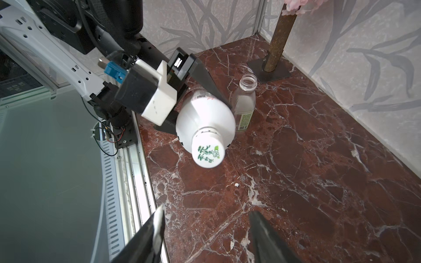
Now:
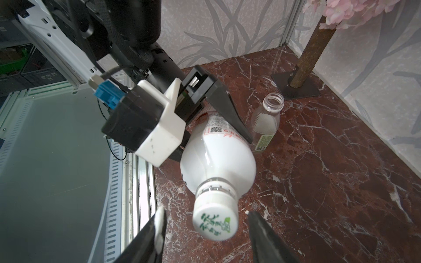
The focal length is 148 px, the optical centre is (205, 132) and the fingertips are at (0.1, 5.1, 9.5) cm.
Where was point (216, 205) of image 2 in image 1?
[208, 138]
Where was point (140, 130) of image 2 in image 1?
[144, 94]
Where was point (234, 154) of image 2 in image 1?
[216, 111]
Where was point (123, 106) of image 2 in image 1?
[130, 75]
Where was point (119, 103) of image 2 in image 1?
[127, 74]
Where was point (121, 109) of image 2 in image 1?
[129, 78]
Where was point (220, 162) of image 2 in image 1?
[207, 118]
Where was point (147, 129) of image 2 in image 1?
[149, 93]
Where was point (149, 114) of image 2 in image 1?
[150, 81]
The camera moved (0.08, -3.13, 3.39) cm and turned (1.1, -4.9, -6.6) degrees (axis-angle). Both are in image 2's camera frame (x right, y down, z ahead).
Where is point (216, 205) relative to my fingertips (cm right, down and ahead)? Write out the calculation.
Same point in image 1: (208, 138)
Lens distortion: small, but non-square pixels can throw off triangulation
Estimated depth ≈ 8.8 cm
Right of the camera ≈ 0.7 cm
Down from the camera ≈ 4.0 cm
From the fingertips = (right, down, depth) - fingertips = (0.7, 4.0, 8.8) - (0.1, 5.1, 9.5) = (0.6, -1.1, -0.7) cm
Between the fingers? maybe
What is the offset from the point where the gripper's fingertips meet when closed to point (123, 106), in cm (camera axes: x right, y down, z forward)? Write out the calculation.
Same point in image 1: (130, 75)
Lens distortion: small, but non-square pixels can throw off triangulation
Estimated depth ≈ 8.8 cm
Right of the camera = (x - centre x) * depth / focal length = (123 - 205) * 8.8 / 148 = -4.9 cm
Down from the camera = (y - centre y) * depth / focal length = (106 - 132) * 8.8 / 148 = -1.5 cm
From the fingertips = (right, down, depth) - fingertips = (-4.9, -1.5, 8.8) - (0.1, 5.1, 9.5) = (-5.0, -6.6, -0.7) cm
Between the fingers? no
